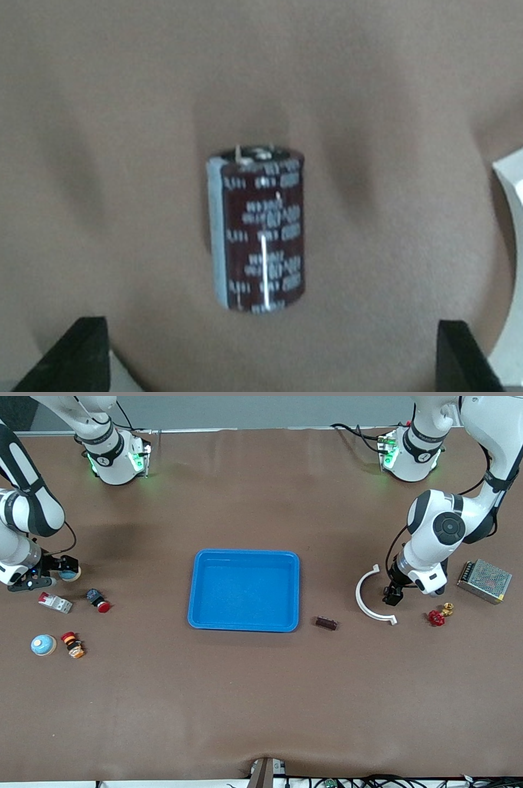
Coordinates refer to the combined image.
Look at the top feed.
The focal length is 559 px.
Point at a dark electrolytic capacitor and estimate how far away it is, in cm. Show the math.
Pixel: (260, 226)
Edge pixels: (212, 230), (304, 228)
Span in pixels = √((304 - 212)² + (230 - 228)²) = 92 px
Actual span ≈ 2.8 cm
Distance = focal length · actual span / span in pixels = 559 · 2.8 / 92 = 17.0 cm
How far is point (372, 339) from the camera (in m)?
0.202
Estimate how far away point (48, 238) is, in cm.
19.5
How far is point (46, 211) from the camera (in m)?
0.193
